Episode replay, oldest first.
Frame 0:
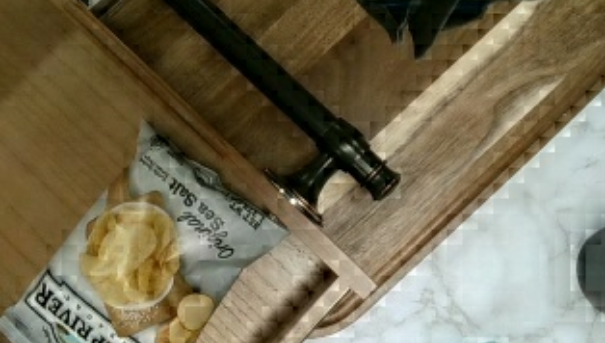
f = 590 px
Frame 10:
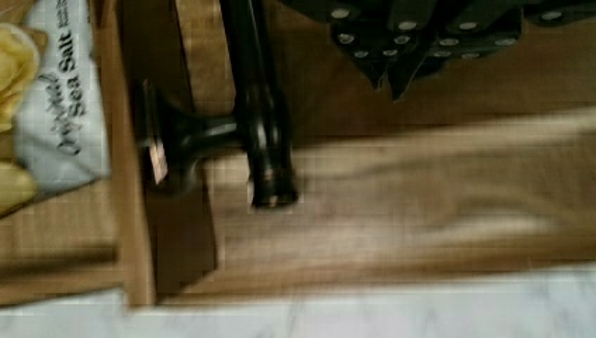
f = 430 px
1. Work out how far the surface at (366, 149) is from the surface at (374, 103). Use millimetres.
30 millimetres
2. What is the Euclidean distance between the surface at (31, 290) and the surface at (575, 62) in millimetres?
326 millimetres
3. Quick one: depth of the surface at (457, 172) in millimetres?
274 millimetres
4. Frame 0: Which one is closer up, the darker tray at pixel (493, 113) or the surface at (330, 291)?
The surface at (330, 291)
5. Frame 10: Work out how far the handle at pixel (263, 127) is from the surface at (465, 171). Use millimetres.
139 millimetres
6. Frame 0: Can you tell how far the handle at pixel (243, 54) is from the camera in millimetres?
390 millimetres
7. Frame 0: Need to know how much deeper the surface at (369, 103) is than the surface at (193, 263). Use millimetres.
67 millimetres
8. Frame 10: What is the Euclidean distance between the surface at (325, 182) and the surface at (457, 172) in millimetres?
83 millimetres
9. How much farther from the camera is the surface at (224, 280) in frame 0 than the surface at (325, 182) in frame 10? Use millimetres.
136 millimetres
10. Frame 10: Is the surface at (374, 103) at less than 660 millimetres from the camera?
Yes
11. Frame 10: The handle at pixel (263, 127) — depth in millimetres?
210 millimetres
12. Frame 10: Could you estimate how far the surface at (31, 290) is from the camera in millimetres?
191 millimetres
